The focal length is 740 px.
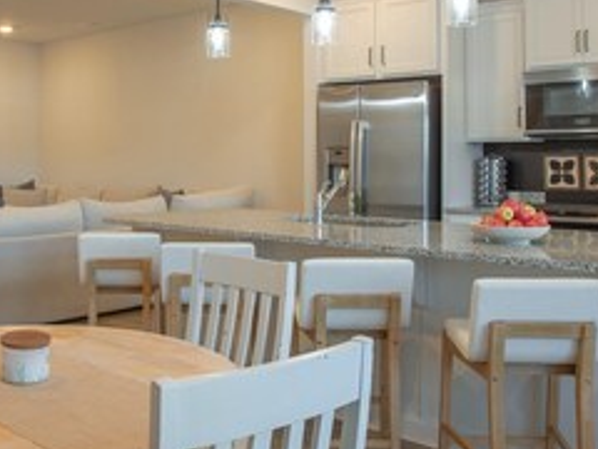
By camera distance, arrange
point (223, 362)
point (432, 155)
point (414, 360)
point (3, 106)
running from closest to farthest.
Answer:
point (223, 362)
point (414, 360)
point (432, 155)
point (3, 106)

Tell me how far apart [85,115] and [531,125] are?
5089 millimetres

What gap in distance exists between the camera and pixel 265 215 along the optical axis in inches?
163

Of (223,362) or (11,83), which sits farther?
(11,83)

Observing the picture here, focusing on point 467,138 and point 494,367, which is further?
point 467,138

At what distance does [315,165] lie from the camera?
5.44m

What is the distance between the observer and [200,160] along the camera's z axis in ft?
22.8

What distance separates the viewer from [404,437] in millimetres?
3344

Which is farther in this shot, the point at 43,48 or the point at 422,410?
the point at 43,48

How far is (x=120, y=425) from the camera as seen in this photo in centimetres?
137

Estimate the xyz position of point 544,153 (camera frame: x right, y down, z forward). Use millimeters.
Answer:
(1620, -498, 5182)

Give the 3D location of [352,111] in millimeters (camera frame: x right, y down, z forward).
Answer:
(353, -802, 5181)

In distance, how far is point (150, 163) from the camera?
7409 millimetres

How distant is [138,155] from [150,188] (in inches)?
17.8

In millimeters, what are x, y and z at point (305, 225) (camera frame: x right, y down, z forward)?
(15, -4, 3571)

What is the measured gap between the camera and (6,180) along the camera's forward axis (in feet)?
27.7

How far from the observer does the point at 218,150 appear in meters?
6.81

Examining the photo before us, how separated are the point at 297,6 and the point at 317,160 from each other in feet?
3.67

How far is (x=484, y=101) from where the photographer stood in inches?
200

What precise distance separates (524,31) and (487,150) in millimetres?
898

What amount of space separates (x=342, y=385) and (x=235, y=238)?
226cm

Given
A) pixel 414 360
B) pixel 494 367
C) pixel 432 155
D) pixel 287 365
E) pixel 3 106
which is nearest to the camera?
pixel 287 365

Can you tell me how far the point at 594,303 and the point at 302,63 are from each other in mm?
4089
